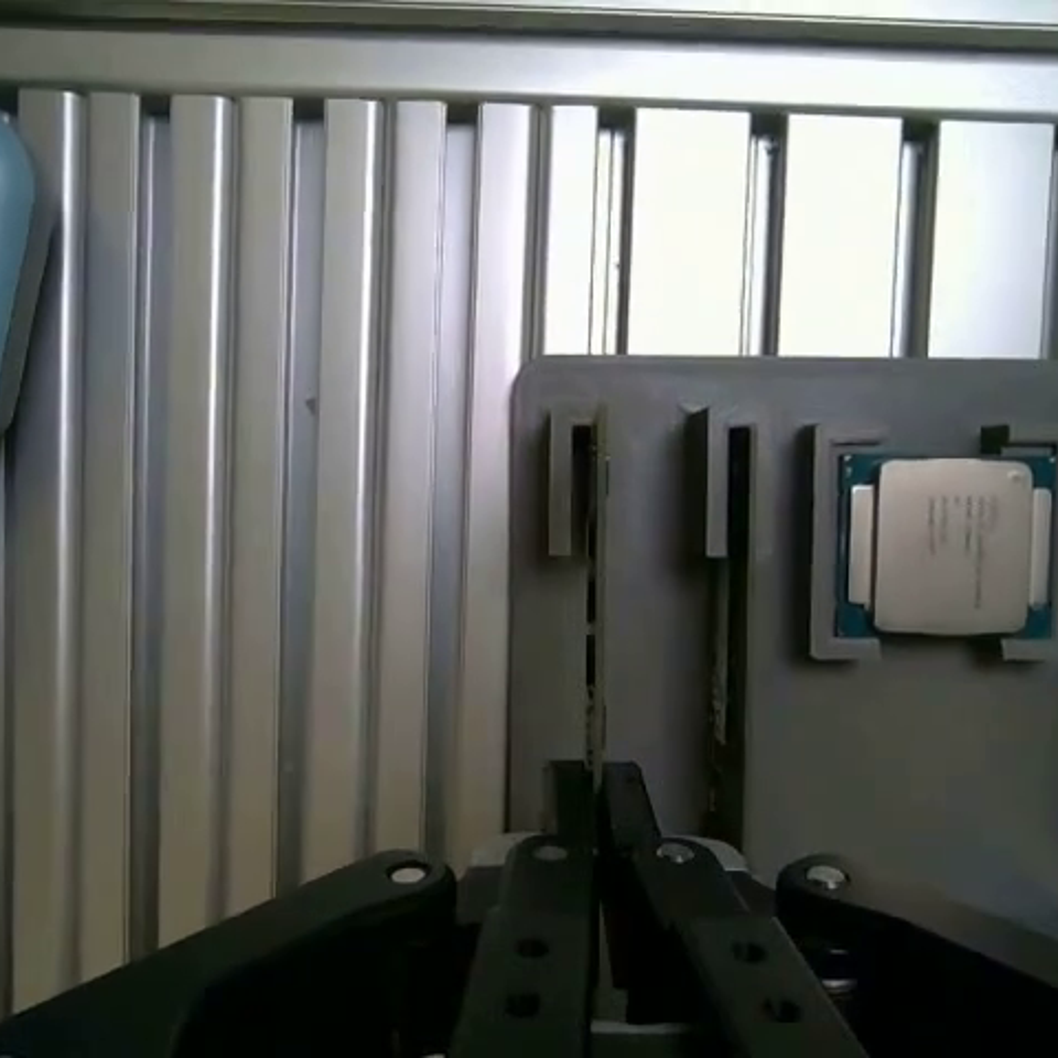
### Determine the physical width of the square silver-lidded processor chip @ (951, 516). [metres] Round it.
About 0.04m across.

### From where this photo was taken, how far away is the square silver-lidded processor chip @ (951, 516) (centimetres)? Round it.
Somewhere near 21cm.

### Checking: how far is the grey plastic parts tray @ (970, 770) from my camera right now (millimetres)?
Approximately 223mm.

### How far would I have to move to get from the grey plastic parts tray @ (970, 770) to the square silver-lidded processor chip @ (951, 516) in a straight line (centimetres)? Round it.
7cm

